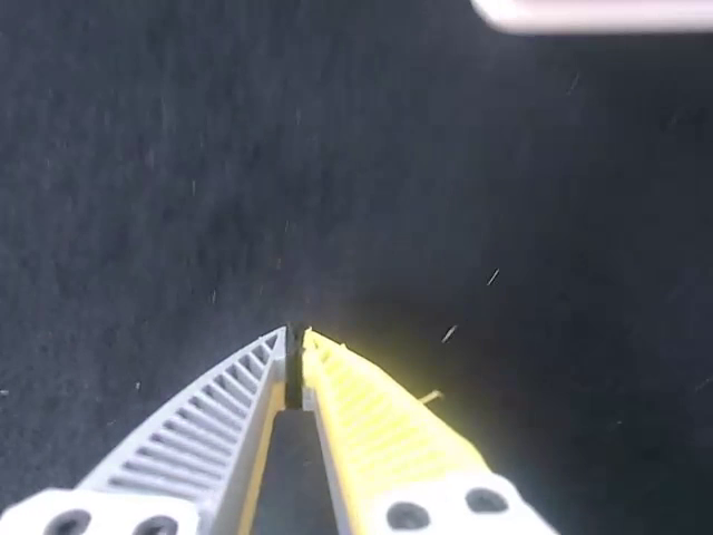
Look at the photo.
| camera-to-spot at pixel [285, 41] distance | 19.5 cm |
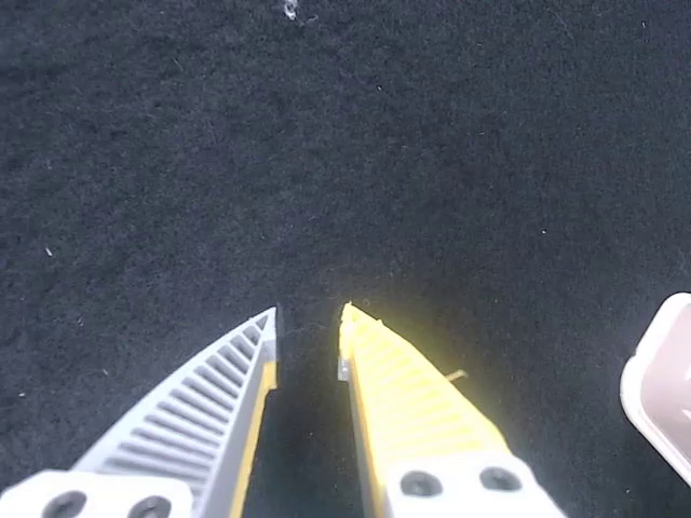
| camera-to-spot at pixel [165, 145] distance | 16.9 cm |
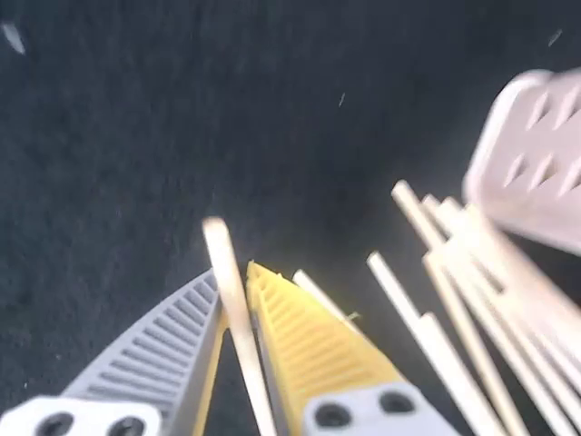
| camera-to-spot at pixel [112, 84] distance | 18.1 cm |
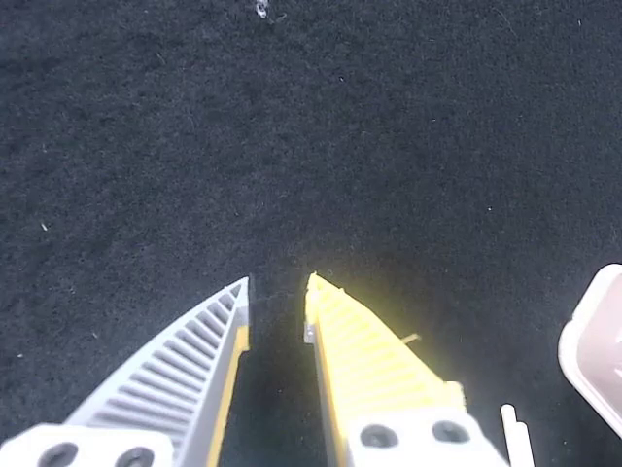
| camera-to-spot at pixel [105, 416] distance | 8.4 cm |
